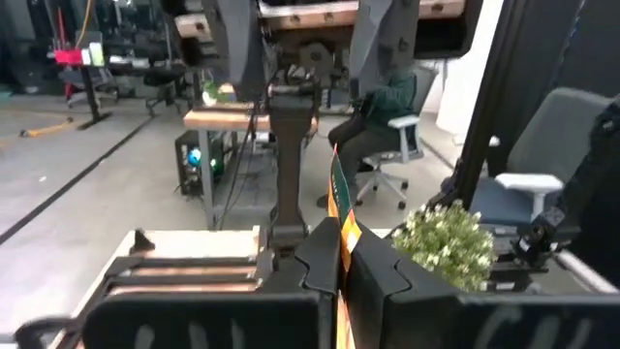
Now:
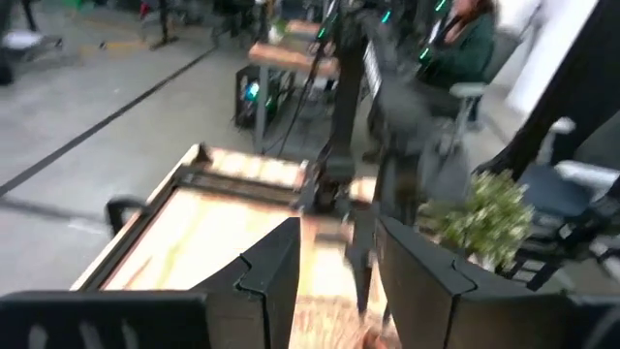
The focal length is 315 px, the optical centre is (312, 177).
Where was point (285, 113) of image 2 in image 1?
[232, 172]
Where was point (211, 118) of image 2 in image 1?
[155, 190]
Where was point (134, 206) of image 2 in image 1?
[55, 325]
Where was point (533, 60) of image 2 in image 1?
[450, 86]
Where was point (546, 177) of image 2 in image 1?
[491, 189]
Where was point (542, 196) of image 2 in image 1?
[492, 209]
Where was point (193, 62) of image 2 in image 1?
[129, 135]
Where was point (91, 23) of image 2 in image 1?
[7, 112]
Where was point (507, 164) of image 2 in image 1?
[456, 194]
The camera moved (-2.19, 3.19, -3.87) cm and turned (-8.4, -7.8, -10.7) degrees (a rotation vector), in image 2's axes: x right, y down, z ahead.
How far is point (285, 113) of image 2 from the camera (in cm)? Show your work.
Same point in image 1: (232, 172)
Lens distortion: small
Without the rotation = (232, 172) rotated by (8.4, 7.8, 10.7) degrees = (282, 115)
Shift in x = 282 - 285 = -3 px, too small to triangulate
Depth ~ 276.4 cm
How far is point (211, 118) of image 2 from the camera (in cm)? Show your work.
Same point in image 1: (155, 190)
Lens distortion: small
Without the rotation = (155, 190) rotated by (8.4, 7.8, 10.7) degrees = (208, 120)
Shift in x = 208 - 211 = -3 px, too small to triangulate
Depth ~ 289.7 cm
